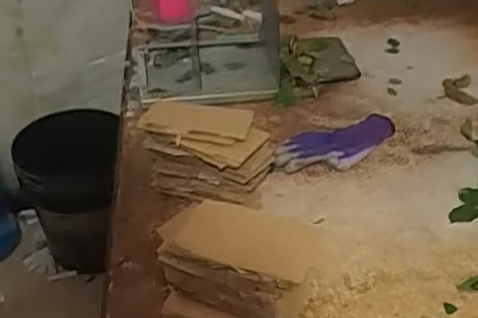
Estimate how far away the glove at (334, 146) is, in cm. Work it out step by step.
Endpoints: (273, 164), (394, 130)
Actual size ≈ 20.8 cm
Size in pixels = sqrt((394 - 273)^2 + (164 - 130)^2) = 126 px
Focal length ≈ 600 px
Distance = focal length * actual size / size in pixels = 600 * 20.8 / 126 = 99.0 cm
